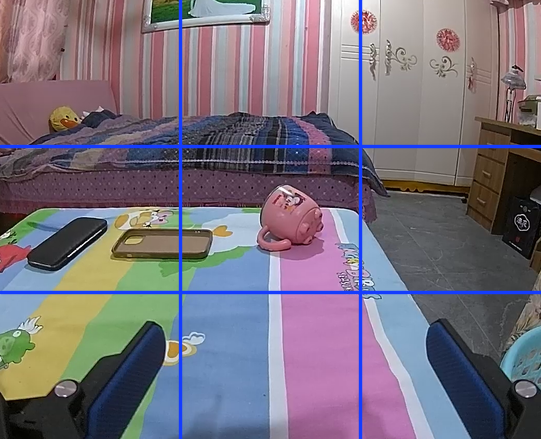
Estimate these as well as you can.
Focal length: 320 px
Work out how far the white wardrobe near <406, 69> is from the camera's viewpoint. ~2.27m
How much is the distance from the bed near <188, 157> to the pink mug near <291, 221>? ~0.90m
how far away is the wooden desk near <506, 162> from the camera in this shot ~1.59m
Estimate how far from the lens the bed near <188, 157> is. ~1.24m
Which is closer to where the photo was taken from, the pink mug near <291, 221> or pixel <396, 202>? the pink mug near <291, 221>
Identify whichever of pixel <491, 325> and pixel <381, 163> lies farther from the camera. pixel <381, 163>
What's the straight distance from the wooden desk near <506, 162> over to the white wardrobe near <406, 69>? ~1.17m
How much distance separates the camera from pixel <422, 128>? ~2.42m
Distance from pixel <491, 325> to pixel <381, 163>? ~1.83m
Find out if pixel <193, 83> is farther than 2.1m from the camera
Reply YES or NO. YES
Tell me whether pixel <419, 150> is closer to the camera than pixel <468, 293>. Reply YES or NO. NO
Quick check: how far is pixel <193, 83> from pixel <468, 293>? ~3.01m
